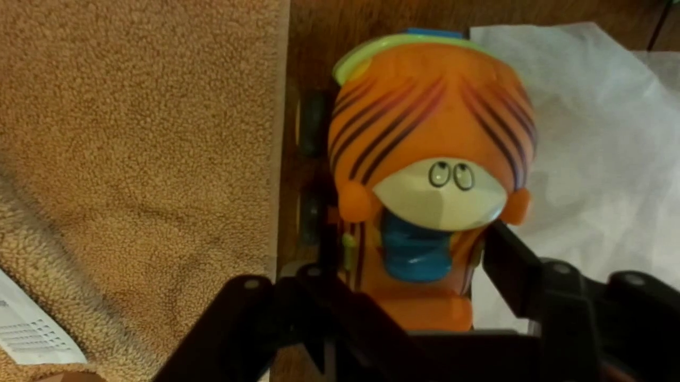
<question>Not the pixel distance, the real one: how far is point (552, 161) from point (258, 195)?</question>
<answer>It comes to 6 inches.</answer>
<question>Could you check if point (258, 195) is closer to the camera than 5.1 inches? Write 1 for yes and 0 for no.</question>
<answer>0</answer>
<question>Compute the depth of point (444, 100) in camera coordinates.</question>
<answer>Approximately 5 inches.</answer>
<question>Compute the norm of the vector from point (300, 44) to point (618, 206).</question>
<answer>Approximately 7 inches.</answer>
